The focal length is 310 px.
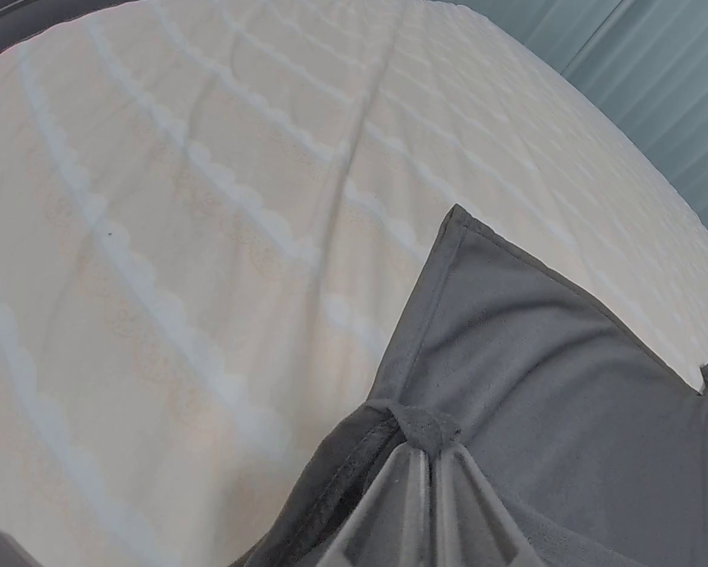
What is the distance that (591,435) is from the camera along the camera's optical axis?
0.555ft

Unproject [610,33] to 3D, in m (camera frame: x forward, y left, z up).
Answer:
(0.758, -0.949, 1.030)

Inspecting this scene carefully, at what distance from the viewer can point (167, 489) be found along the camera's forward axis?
0.11 meters

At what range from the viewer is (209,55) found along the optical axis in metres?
0.27

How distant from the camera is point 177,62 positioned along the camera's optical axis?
24.8cm

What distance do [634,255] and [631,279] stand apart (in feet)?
0.22

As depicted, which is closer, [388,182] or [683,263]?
[388,182]

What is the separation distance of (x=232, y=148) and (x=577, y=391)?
307 millimetres

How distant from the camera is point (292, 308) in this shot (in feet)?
0.55

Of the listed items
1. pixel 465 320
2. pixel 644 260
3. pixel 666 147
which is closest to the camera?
pixel 465 320

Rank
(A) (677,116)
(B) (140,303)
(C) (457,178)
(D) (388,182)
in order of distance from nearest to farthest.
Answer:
1. (B) (140,303)
2. (D) (388,182)
3. (C) (457,178)
4. (A) (677,116)

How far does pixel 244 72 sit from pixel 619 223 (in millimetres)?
518

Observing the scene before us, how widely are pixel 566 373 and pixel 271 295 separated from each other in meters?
0.20

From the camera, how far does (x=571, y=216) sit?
30.8cm

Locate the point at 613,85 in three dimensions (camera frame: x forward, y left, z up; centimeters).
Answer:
(87.0, -102.2, 85.1)

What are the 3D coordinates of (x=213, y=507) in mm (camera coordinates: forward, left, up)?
(114, 64, -92)

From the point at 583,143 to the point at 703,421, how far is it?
1.737ft

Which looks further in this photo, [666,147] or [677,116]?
[666,147]

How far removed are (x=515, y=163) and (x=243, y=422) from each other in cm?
36.3

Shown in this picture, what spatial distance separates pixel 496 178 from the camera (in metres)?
0.29

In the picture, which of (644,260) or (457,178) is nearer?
(457,178)

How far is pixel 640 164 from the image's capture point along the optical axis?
63.7 cm

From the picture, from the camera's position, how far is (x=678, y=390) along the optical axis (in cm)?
21.3
